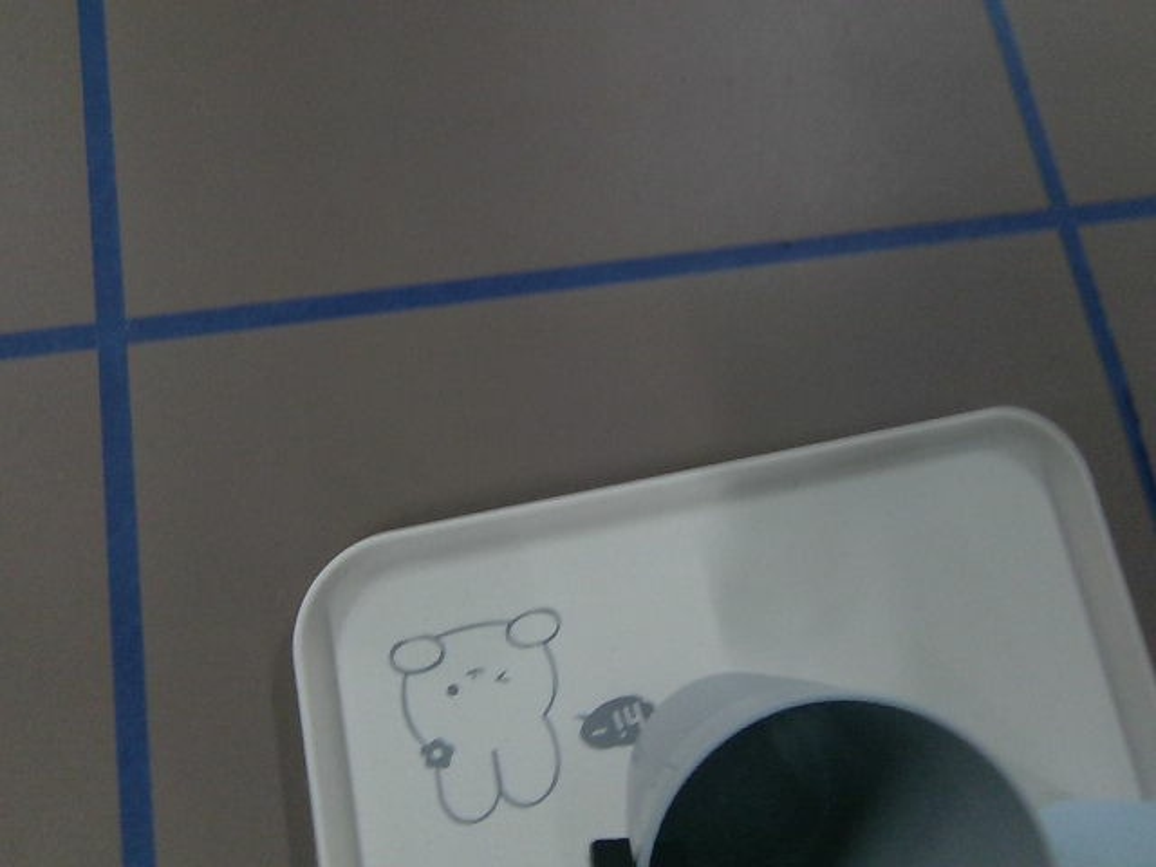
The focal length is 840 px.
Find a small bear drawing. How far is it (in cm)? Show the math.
Location: (479, 681)
Edge pixels: (471, 623), (513, 805)
Size in the image = sqrt((513 - 471)^2 + (805 - 623)^2) = 187 px
Real size ≈ 6.3 cm
Depth = focal length * real size / size in the image = 840 * 6.3 / 187 = 28.3 cm
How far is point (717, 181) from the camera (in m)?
0.358
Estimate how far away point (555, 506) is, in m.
0.304
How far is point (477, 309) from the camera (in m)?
0.329
